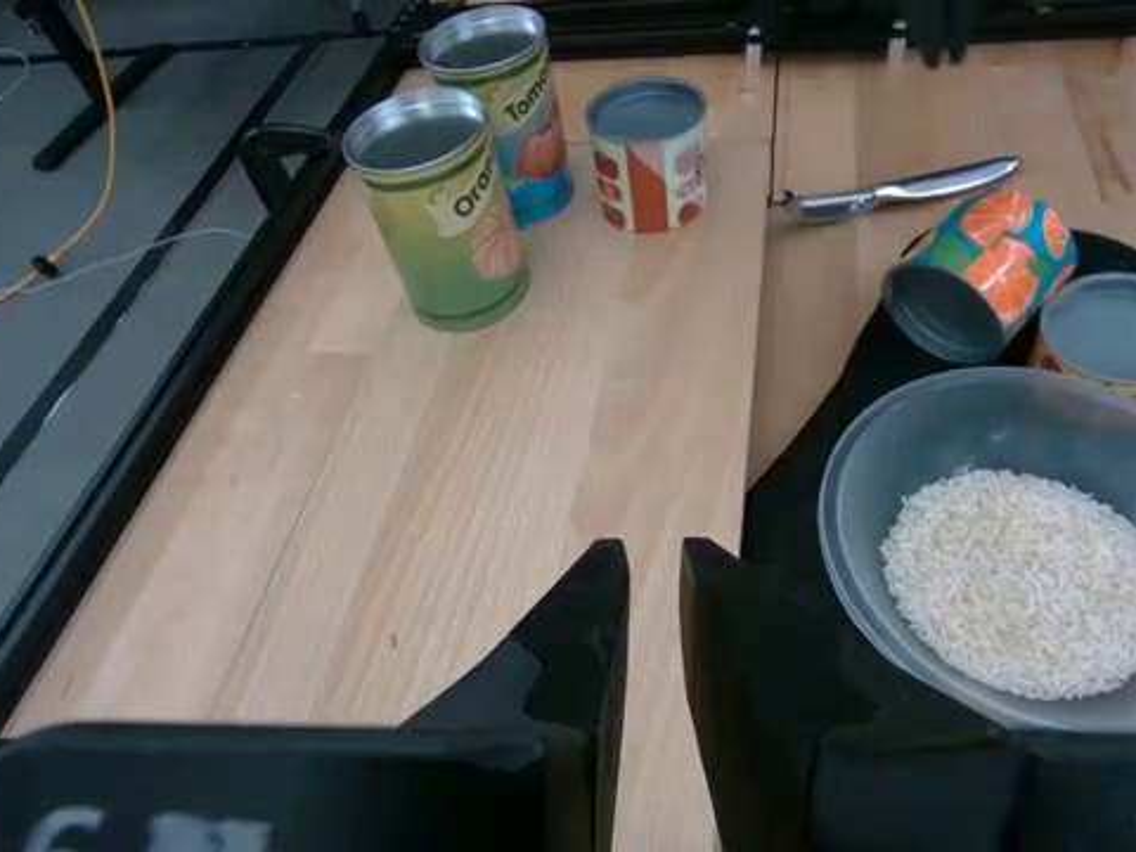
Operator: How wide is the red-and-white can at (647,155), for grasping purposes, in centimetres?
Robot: Roughly 5.8 centimetres
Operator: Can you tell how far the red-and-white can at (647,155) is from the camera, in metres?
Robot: Roughly 0.389 metres
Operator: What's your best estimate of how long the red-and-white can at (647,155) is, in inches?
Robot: Roughly 3.2 inches
